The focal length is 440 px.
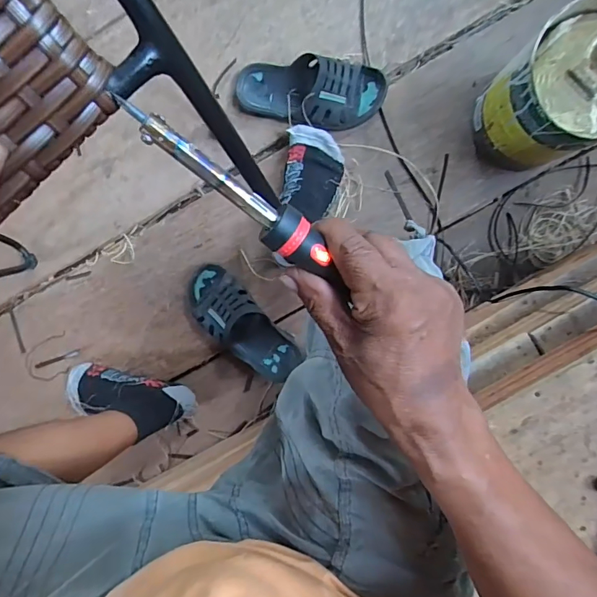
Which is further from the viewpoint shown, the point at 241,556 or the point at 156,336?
the point at 156,336

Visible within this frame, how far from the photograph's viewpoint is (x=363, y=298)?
22.0cm

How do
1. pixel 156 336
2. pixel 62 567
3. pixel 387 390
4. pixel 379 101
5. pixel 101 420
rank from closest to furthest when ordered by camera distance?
1. pixel 387 390
2. pixel 62 567
3. pixel 101 420
4. pixel 379 101
5. pixel 156 336

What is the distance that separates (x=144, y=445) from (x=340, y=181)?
61.1cm

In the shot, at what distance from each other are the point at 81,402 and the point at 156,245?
0.31 metres

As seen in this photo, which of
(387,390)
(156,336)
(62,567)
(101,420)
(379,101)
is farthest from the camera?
(156,336)

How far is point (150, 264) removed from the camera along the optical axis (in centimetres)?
77.5

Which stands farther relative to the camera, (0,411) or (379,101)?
(0,411)

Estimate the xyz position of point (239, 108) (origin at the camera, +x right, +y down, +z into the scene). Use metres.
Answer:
(-0.100, -0.326, 0.750)

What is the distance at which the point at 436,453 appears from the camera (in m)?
0.23

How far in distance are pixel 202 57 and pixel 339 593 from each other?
774 mm

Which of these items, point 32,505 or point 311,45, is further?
point 311,45

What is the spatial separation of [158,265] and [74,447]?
332 millimetres

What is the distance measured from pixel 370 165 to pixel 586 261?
35.3cm

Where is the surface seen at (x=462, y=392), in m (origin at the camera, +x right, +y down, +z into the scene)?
(0.091, 0.052, 0.241)

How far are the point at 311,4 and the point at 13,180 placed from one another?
70.3 cm

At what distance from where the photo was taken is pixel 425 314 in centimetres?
21.3

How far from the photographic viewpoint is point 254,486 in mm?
447

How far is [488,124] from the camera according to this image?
2.187 feet

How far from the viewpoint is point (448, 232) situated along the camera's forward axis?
2.486 ft

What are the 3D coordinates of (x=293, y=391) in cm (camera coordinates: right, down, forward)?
(-0.4, 8.8, 41.3)

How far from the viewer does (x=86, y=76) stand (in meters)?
0.19

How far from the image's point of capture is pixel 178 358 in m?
0.79
